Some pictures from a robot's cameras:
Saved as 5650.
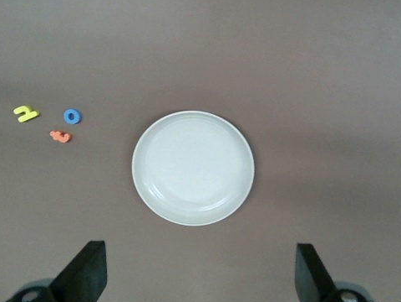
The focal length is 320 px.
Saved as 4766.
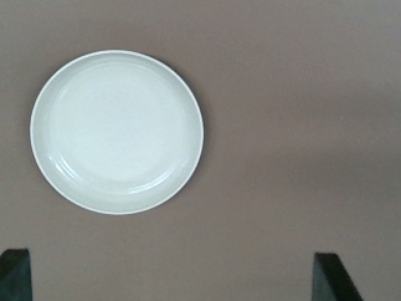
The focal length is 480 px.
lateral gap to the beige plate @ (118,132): left by 9.2cm
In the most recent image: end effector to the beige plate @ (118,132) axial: 40.9cm
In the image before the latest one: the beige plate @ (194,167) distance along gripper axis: 37.9cm
